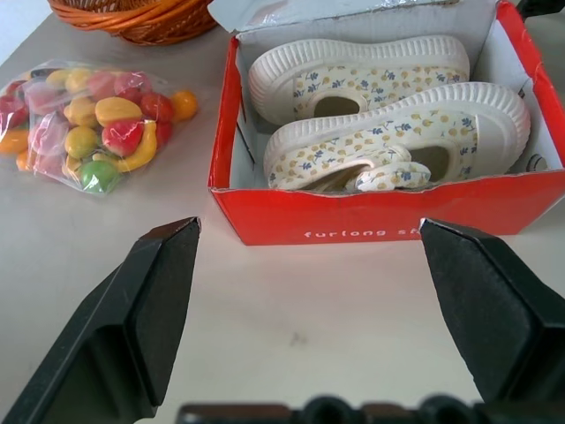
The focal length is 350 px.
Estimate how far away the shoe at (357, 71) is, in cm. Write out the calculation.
Real size ≈ 14.6 cm
Endpoints: (249, 89), (466, 55)
Apparent size = √((466 - 249)² + (89 - 55)²) = 220 px
Depth = focal length × real size / apparent size = 350 × 14.6 / 220 = 23.2 cm
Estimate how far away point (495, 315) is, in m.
0.069
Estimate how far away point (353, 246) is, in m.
0.225
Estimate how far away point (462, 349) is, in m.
0.080
